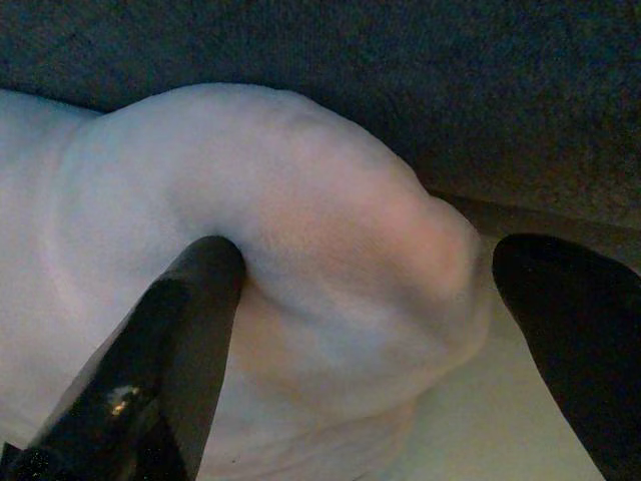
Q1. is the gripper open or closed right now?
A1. it's open

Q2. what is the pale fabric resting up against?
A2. a dark textured surface

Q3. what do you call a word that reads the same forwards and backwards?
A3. a word like that is called a palindrome.

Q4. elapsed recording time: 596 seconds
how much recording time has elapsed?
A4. the elapsed recording time is 596 seconds.

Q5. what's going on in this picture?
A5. two black gripper fingers are reaching around a rumpled pale piece of soft fabric that sits against a dark, textured surface.

Q6. Which one is closer up, the spot at pixel (584, 40) or the point at (331, 270)?
A6. the spot at pixel (584, 40)

